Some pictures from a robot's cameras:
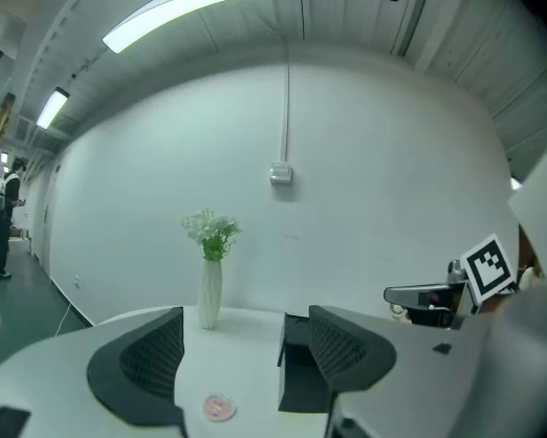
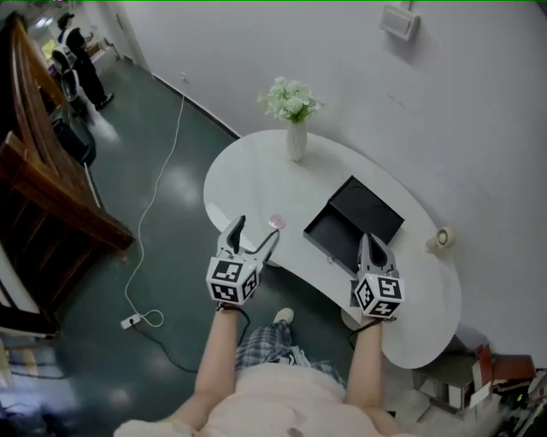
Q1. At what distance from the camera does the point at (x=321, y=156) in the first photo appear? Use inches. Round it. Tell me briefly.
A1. It's about 28 inches away.

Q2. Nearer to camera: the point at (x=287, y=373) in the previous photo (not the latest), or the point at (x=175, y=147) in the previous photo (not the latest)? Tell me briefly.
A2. The nearer one is the point at (x=287, y=373) in the previous photo (not the latest).

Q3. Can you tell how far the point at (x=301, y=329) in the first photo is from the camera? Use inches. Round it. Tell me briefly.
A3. The depth is 14 inches.

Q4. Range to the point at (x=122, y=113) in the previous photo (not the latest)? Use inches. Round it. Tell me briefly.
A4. 41 inches, roughly.

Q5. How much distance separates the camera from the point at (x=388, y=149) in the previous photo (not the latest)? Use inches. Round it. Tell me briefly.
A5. Its depth is about 27 inches.

